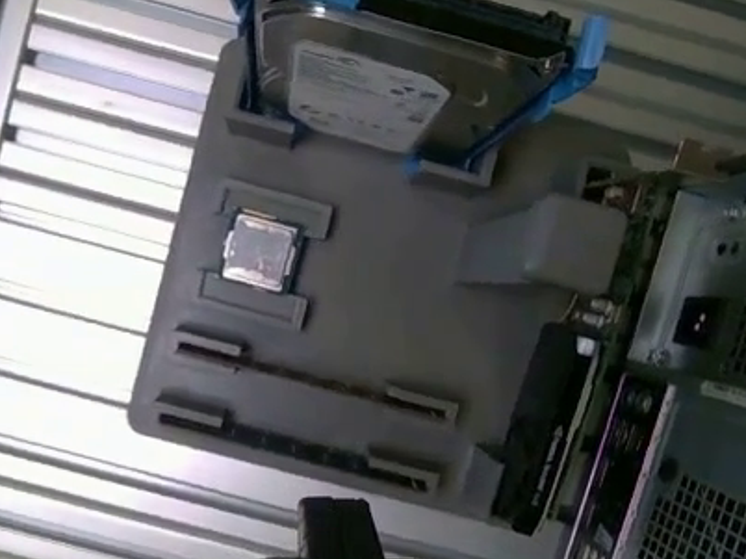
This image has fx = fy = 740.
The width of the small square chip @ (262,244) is 3.5 centimeters.
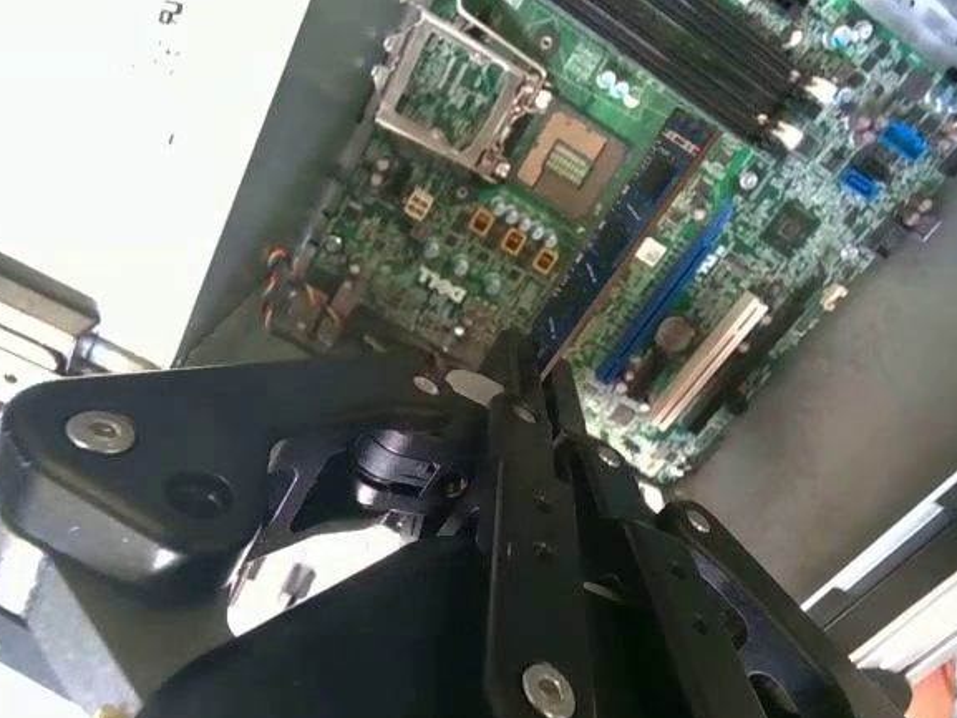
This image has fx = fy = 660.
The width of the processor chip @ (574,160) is 4.0 centimeters.
